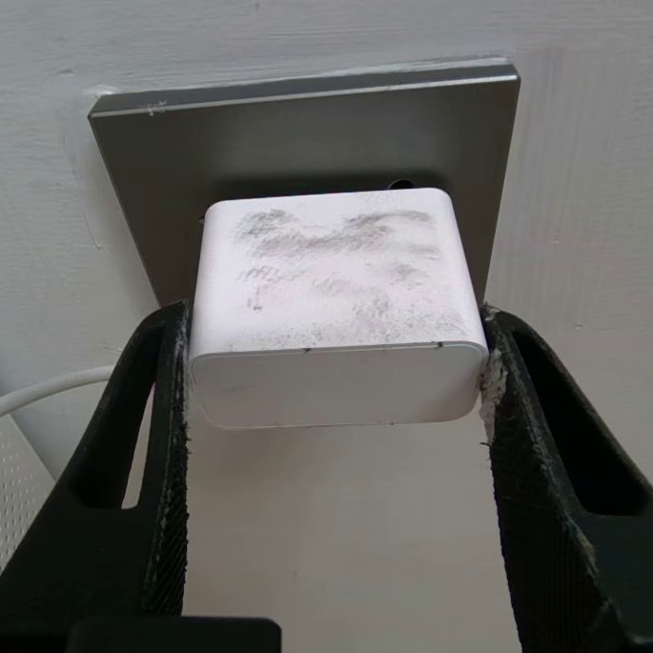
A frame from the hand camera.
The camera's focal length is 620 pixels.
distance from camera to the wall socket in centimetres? 12.8
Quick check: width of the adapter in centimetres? 5.5
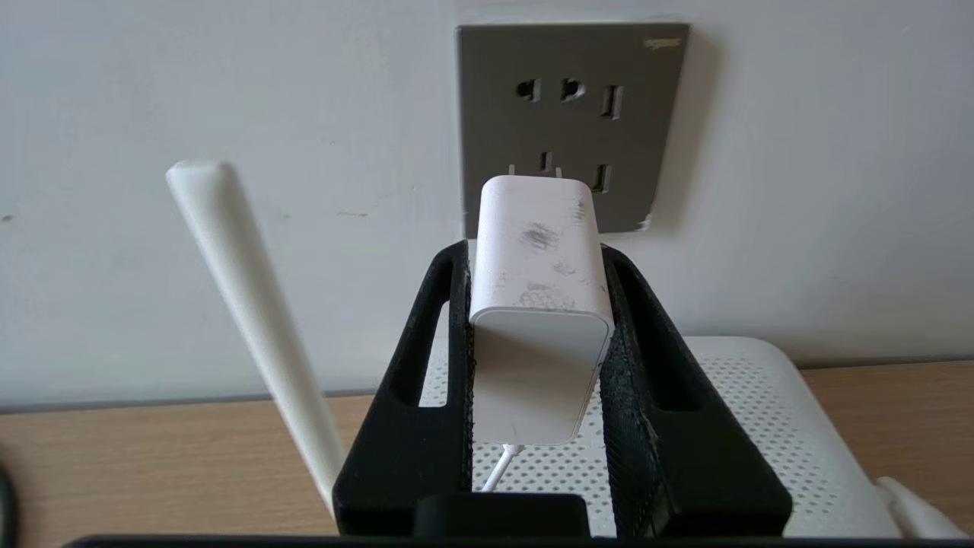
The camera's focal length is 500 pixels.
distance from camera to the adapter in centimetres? 9.3
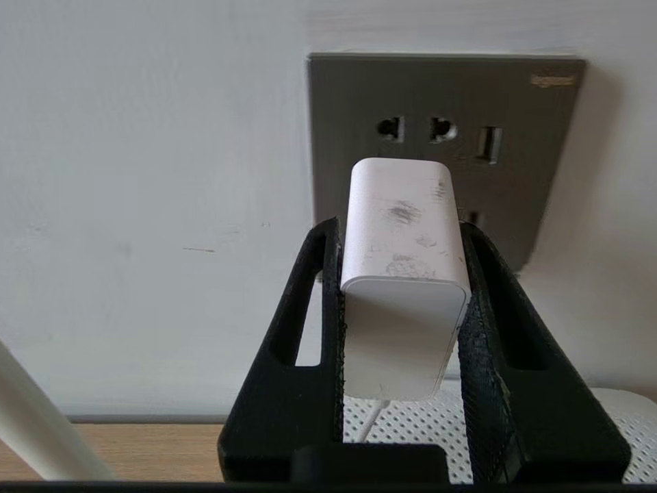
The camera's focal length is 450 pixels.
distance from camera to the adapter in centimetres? 9.7
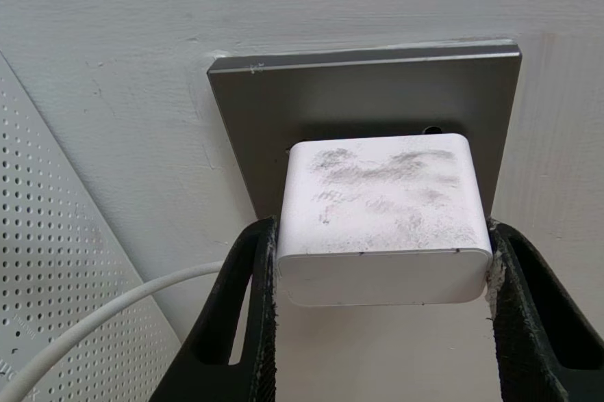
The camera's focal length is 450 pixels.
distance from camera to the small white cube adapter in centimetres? 12.0
